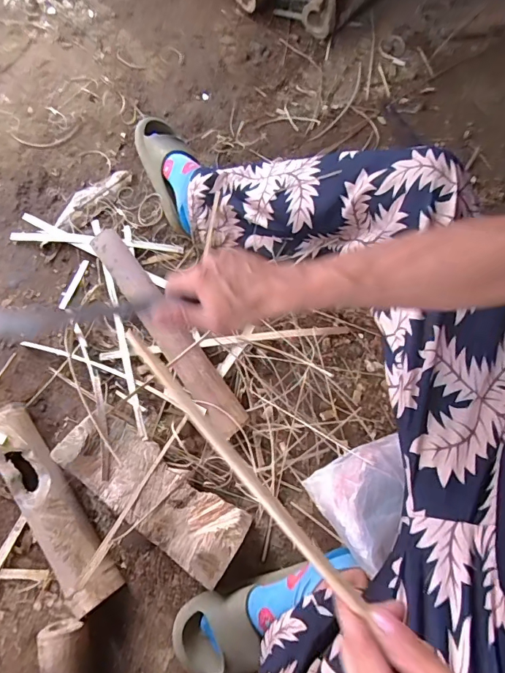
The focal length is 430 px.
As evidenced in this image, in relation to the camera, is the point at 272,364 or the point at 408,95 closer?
the point at 272,364

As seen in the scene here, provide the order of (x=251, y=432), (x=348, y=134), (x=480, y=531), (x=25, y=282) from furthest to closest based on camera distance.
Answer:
(x=348, y=134) > (x=25, y=282) > (x=251, y=432) > (x=480, y=531)

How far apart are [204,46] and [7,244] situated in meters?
0.646

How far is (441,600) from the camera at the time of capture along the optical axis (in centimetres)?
39.8

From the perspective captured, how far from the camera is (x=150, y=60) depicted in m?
0.930

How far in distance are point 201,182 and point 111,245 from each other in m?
0.201

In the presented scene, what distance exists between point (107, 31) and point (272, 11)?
0.397 metres

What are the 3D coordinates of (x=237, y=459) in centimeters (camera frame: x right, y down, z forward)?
(-1.3, 9.6, 34.2)

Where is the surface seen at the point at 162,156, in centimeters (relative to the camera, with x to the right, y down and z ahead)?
(-17.0, -33.9, 77.3)

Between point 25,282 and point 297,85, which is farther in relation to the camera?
point 297,85

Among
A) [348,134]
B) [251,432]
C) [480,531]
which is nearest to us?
[480,531]

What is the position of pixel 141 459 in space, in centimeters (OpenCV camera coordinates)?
(-16.7, 18.0, 63.2)

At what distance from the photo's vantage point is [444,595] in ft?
1.311

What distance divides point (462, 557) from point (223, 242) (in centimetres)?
56.0

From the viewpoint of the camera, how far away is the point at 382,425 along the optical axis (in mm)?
721

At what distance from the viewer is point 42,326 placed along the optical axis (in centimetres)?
73.6

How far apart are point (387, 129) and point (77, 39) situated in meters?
0.752

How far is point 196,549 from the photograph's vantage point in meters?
0.585

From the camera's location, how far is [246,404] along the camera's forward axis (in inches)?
27.87

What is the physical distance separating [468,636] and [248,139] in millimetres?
876

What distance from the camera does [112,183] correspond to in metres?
0.831

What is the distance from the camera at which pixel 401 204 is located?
1.674 ft

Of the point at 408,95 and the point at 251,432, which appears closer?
the point at 251,432
